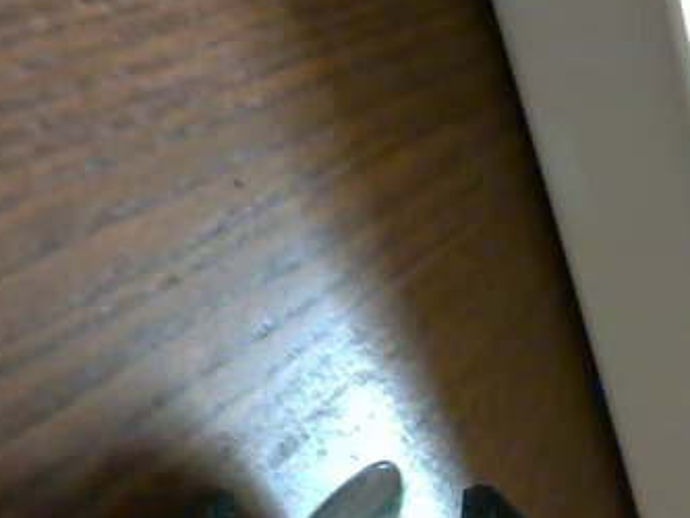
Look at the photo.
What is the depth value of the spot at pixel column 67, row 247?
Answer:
Estimated at 3.4 in.
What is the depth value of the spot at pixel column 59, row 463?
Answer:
Estimated at 3.3 in.
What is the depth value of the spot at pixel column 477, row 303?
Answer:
Estimated at 5.8 in.
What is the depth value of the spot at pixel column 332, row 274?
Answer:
Estimated at 4.6 in.
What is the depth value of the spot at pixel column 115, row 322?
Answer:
Estimated at 3.5 in.
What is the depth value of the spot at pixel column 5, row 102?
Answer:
Estimated at 3.2 in.
